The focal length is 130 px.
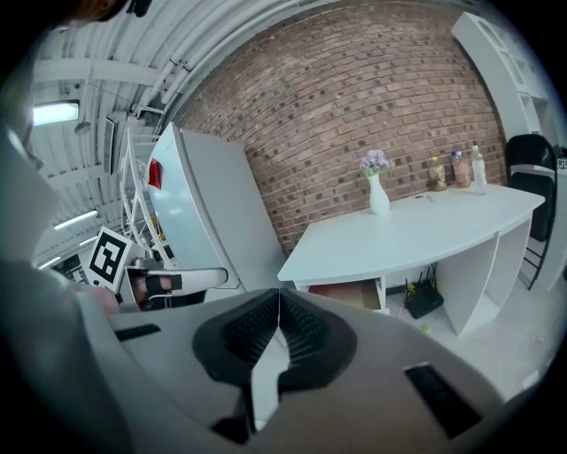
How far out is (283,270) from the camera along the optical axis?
492 millimetres

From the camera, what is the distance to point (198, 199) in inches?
20.56

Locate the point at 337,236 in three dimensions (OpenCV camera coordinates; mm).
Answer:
(257, 51, 595)

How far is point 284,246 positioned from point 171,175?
92.5 cm

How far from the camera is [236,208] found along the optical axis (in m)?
0.736

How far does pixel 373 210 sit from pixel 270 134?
0.851m

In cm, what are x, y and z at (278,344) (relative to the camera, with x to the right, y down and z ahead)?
(-2.0, 78.4, 71.3)

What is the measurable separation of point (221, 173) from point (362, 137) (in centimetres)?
86.3

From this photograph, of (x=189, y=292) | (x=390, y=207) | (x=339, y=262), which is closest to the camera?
(x=189, y=292)

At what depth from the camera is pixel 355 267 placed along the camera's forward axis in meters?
0.349

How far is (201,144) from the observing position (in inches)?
22.97

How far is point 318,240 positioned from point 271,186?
58.2 centimetres

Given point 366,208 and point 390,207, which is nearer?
point 390,207

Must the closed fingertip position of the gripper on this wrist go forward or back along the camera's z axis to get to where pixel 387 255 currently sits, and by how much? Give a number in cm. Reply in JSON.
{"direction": "forward", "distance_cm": 22.1}

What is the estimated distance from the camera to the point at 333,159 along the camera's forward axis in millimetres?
776

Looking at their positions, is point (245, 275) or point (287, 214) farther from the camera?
point (287, 214)

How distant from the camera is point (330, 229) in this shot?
71.4 centimetres

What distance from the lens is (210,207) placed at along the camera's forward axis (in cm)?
57.6

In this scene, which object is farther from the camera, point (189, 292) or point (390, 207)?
point (390, 207)

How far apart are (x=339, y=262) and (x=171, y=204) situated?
2.657 feet

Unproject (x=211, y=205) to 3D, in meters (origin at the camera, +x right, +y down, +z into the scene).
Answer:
(-0.329, -0.094, 0.583)

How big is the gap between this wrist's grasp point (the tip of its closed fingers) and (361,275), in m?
0.332

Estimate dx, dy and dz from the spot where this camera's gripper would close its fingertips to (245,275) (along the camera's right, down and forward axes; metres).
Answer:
(-0.181, 0.208, 0.559)

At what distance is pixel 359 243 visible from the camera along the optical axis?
460mm

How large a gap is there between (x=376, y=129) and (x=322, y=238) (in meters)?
0.745

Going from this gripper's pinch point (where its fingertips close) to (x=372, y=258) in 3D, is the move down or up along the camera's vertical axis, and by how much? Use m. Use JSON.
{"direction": "down", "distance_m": 0.046}

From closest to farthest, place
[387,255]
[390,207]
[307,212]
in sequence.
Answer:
[387,255], [390,207], [307,212]
